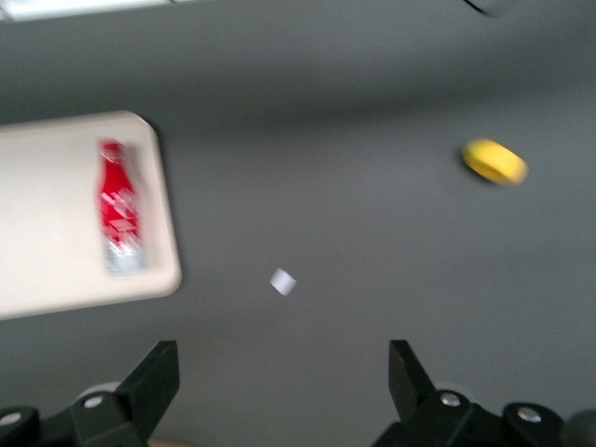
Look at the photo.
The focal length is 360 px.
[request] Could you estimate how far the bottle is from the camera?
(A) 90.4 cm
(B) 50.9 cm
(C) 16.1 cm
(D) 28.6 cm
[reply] B
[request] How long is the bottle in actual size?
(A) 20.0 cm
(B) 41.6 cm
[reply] A
